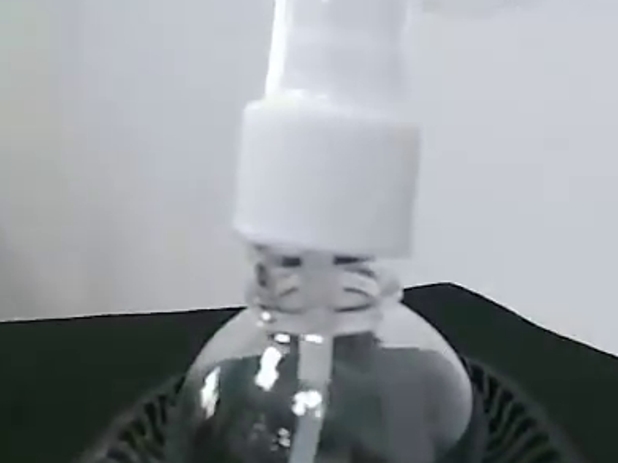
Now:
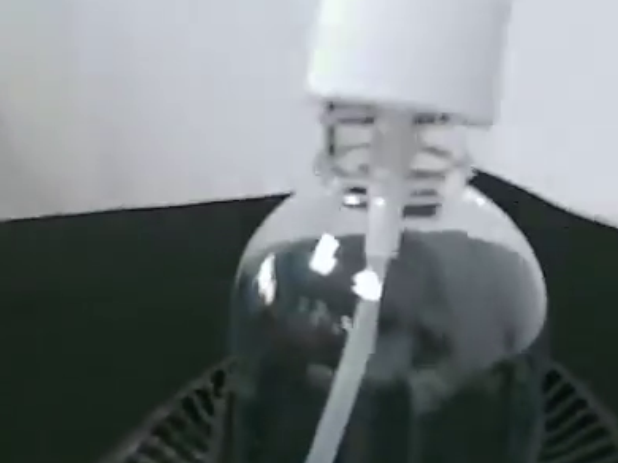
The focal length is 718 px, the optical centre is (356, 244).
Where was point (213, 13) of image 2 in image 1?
[210, 130]
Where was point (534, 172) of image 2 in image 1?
[514, 290]
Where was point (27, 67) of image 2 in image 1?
[24, 173]
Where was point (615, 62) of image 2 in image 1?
[589, 190]
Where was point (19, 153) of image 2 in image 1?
[7, 255]
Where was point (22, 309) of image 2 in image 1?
[8, 408]
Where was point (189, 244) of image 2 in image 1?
[176, 349]
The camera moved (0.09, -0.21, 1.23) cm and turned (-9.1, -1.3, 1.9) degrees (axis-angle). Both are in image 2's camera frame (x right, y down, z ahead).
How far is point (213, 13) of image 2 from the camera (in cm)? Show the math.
Match in image 1: (210, 130)
Lens distortion: small
Without the rotation = (210, 130) rotated by (9.1, 1.3, -1.9) degrees = (216, 15)
Disparity in x = 216 - 213 = 3 px, too small to triangulate
Depth ≈ 89.2 cm
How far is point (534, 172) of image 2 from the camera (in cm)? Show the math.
Match in image 1: (514, 290)
Lens distortion: small
Without the rotation = (514, 290) rotated by (9.1, 1.3, -1.9) degrees = (531, 170)
Disparity in x = 531 - 534 = -3 px, too small to triangulate
Depth ≈ 48.0 cm
